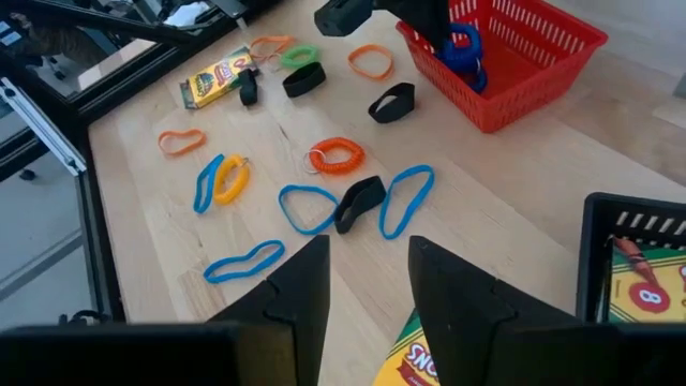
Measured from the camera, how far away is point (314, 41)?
48.6 cm

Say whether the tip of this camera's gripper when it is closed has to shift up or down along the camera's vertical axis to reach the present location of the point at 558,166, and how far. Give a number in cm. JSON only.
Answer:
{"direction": "up", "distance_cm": 3.9}

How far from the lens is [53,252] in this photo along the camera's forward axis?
167.7 centimetres

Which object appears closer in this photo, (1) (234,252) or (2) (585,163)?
(2) (585,163)

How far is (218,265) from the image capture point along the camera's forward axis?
0.326 meters

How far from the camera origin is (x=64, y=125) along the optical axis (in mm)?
512

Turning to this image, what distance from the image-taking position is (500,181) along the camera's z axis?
0.291 metres

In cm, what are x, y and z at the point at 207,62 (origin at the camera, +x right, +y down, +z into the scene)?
(-21.0, -20.1, 54.2)

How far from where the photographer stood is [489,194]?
0.288m

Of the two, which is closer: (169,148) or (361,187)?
(361,187)

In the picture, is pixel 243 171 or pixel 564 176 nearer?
pixel 564 176

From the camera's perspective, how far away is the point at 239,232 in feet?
1.128

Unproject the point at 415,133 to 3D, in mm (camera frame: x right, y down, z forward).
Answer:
(73, -57, 345)

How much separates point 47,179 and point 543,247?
8.546ft

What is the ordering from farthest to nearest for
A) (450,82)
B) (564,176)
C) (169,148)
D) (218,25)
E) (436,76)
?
(218,25), (169,148), (436,76), (450,82), (564,176)

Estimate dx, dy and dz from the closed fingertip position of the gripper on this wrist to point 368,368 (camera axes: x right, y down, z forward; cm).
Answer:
(0.8, 10.6, 13.5)

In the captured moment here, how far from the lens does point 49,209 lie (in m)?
1.879

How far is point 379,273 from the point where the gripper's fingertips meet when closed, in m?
0.177

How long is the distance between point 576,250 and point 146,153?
19.20 inches

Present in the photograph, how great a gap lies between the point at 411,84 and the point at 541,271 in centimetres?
21.5

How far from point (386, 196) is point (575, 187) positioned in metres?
0.149

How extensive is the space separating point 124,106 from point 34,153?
0.151 m

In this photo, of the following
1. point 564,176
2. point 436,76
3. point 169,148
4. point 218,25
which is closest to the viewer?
point 564,176

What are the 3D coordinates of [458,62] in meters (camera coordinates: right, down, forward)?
(0.114, -0.125, 0.338)

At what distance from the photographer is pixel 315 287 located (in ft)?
0.239

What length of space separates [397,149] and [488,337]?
28.8 cm

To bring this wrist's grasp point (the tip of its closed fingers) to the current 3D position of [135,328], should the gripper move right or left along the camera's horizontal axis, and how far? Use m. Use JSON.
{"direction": "left", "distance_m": 0.031}
